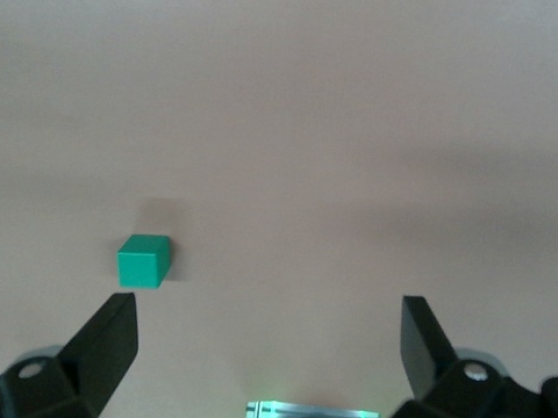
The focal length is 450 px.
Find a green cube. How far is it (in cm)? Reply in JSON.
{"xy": [144, 257], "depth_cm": 54.5}
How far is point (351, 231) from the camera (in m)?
0.586
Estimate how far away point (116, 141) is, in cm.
55.6
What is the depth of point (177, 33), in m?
0.521
